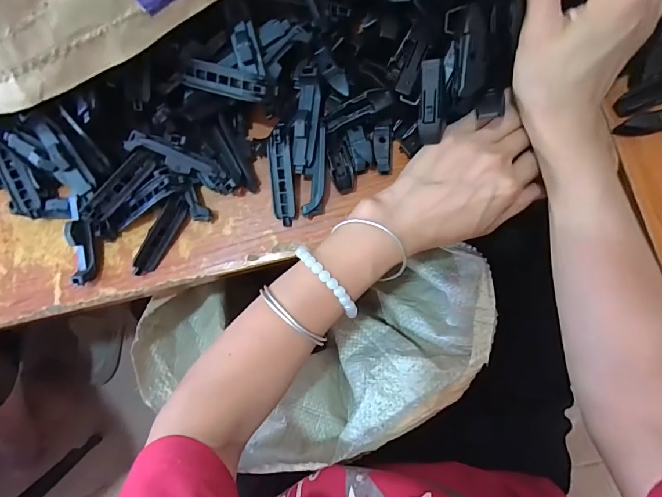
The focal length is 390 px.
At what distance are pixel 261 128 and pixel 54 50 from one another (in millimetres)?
153

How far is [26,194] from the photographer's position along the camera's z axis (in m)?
0.30

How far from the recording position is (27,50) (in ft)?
0.68

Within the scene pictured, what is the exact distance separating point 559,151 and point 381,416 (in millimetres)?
247

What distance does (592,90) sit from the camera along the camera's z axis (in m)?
0.24

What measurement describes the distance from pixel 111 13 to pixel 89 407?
3.029 ft

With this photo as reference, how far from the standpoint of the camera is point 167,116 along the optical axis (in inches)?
10.33

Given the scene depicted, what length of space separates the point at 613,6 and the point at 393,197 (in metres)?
0.15

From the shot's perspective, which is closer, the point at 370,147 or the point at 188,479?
the point at 188,479

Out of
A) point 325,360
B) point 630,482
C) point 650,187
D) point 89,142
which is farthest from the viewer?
point 325,360

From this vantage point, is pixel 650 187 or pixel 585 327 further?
pixel 650 187

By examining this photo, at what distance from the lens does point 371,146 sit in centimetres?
30.1

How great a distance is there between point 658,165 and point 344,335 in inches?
11.91

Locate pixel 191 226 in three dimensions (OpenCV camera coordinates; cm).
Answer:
(-11.5, -1.8, 31.3)

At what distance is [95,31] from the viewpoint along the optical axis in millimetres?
213

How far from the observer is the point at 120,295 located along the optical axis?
30.6 cm

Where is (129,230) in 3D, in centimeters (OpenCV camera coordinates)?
(-16.8, -1.5, 31.2)

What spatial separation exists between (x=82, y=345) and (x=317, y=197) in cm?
82.4

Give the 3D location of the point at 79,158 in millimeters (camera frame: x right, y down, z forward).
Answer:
(-193, -69, 284)

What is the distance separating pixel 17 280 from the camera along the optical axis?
0.31m

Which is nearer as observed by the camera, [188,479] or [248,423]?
[188,479]

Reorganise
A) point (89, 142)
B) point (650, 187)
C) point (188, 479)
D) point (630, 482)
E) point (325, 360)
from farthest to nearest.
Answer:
point (325, 360), point (650, 187), point (89, 142), point (630, 482), point (188, 479)

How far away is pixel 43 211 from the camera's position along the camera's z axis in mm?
304
